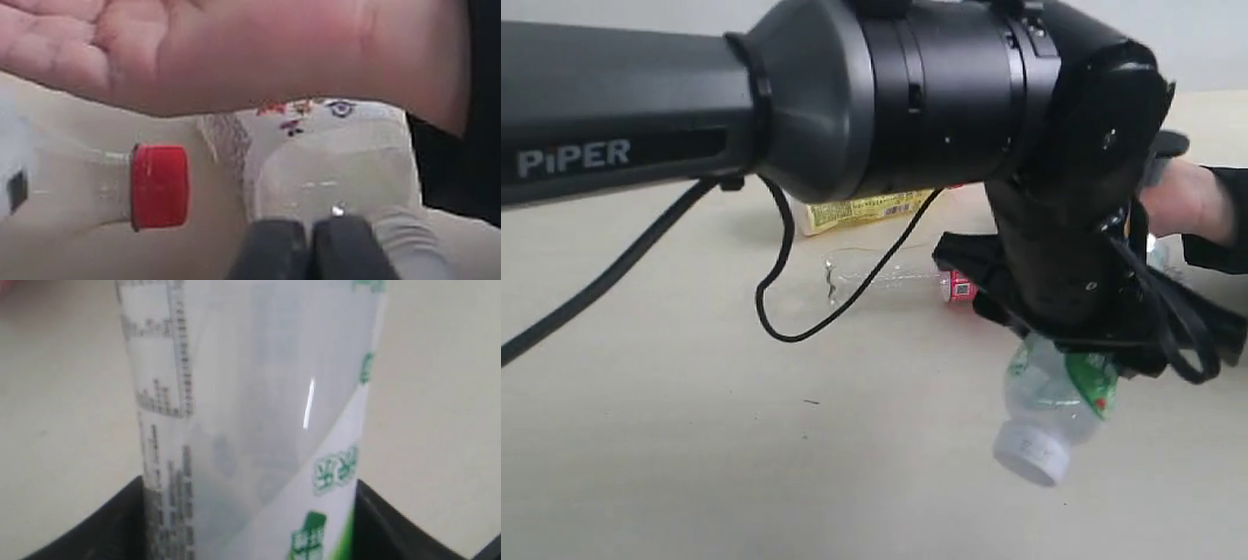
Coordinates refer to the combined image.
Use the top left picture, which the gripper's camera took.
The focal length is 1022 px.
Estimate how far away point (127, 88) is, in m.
0.267
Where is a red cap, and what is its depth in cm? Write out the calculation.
Location: (157, 187)
Edge pixels: (129, 187), (190, 187)
Size in the image = 190 − 129 = 61 px
Real size ≈ 2.1 cm
Depth = focal length × real size / size in the image = 1022 × 2.1 / 61 = 35.2 cm
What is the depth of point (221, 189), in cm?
43.6
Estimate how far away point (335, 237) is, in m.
0.109
